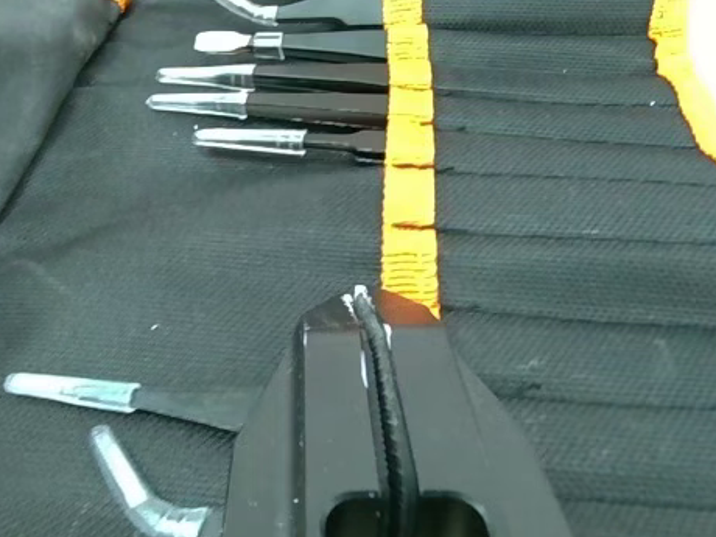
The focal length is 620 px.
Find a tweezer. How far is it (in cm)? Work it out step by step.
Pixel: (302, 78)
Opposite edges: (157, 74), (386, 78)
Size in pixels = √((386 − 157)² + (78 − 74)²) = 229 px
Actual size ≈ 5.8 cm
Distance from the camera = focal length × actual size ÷ size in pixels = 620 × 5.8 ÷ 229 = 15.7 cm
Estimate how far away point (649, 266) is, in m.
0.11
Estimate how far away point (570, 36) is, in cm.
15.8
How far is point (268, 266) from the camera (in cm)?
11.8
